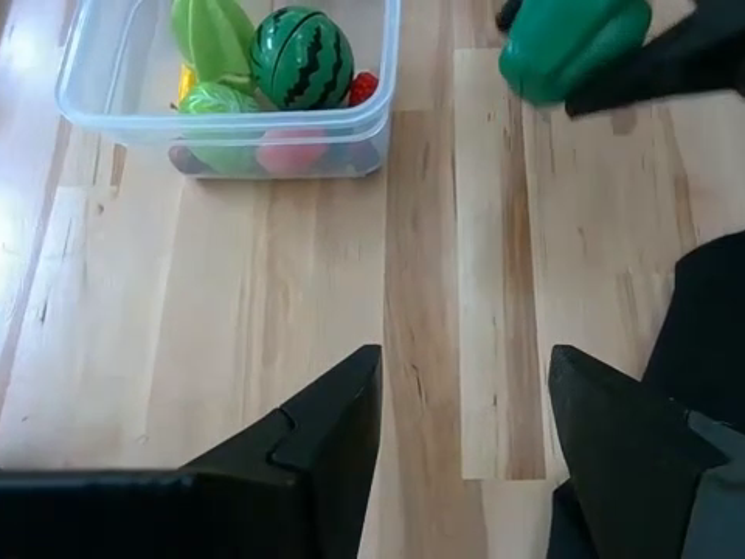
Compared with the spot now at the image centre, does the black cloth at <734, 365> slip out of the picture earlier or later when the camera turns left?
earlier
Would cropping away the left half of this picture keep the part of the black cloth at <734, 365> in view?
yes
